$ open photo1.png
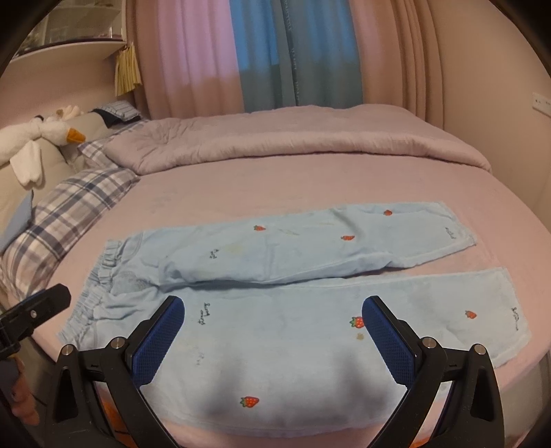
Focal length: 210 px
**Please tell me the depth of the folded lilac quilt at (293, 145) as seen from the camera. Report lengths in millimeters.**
approx. 626 millimeters

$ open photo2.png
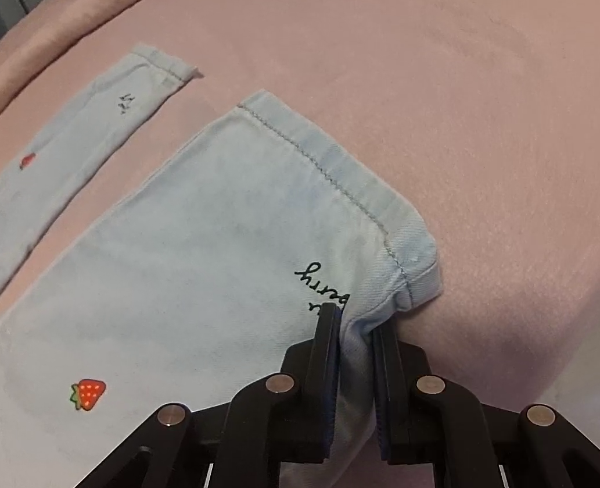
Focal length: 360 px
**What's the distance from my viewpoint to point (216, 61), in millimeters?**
approx. 225 millimeters

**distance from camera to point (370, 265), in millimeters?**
approx. 110 millimeters

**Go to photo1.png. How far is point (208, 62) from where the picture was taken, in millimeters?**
approx. 1018 millimeters

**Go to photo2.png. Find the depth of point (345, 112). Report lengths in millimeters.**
approx. 161 millimeters

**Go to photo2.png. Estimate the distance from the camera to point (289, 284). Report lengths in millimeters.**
approx. 118 millimeters

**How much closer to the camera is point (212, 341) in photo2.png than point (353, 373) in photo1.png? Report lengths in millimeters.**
42 millimeters

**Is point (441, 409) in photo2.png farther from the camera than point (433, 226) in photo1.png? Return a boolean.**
false

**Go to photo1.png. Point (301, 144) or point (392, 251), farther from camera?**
point (301, 144)

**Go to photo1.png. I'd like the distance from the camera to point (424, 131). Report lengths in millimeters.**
approx. 616 millimeters

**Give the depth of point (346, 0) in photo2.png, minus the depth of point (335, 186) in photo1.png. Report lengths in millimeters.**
-219 millimeters

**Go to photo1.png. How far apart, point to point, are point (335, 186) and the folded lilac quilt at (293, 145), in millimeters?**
approx. 263 millimeters

